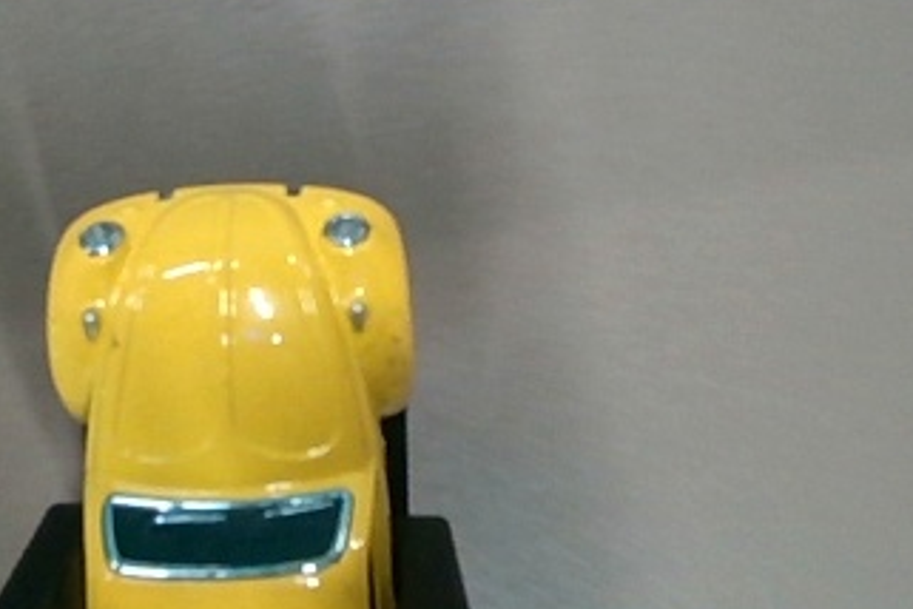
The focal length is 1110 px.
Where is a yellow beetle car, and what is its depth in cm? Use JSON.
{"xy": [228, 320], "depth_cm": 13.5}
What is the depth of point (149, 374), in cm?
13.5
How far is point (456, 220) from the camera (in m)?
0.178
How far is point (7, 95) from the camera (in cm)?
17.4
